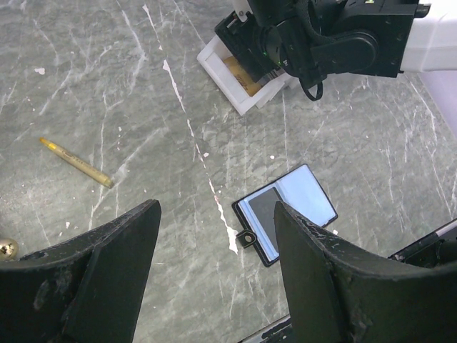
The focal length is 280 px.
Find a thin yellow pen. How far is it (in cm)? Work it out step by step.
Location: (66, 155)
Endpoints: (39, 139), (113, 185)
Apparent size = sqrt((113 - 39)^2 + (185 - 139)^2) = 87 px
Physical size: about 11.0 cm
Depth = focal length * physical size / apparent size = 280 * 11.0 / 87 = 35.4 cm
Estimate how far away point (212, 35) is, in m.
0.51
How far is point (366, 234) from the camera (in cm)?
47.2
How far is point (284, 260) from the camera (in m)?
0.12
